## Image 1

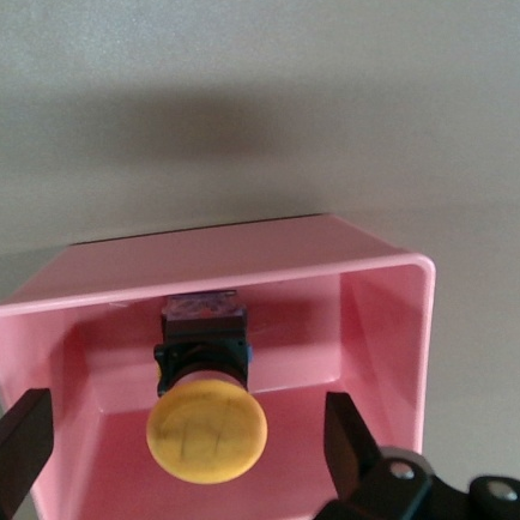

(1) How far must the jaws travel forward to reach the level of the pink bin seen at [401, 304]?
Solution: 0.006 m
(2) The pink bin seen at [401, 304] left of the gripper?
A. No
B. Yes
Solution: A
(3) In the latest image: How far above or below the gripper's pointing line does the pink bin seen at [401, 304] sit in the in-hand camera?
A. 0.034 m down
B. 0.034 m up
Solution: B
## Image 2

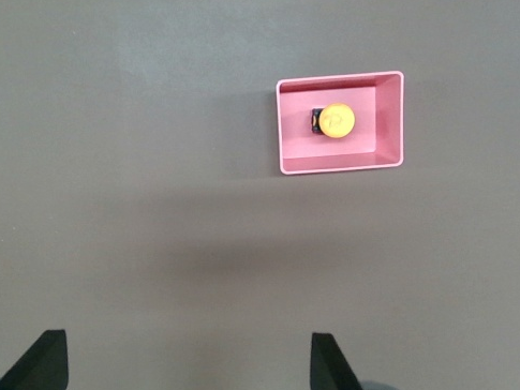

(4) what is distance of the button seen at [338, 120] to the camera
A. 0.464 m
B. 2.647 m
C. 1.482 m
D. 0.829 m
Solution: A
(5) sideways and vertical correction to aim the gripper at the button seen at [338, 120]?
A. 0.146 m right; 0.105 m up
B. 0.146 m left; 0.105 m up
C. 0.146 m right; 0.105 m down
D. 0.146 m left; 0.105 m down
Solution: A
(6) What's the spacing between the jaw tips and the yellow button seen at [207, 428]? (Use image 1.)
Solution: 0.019 m
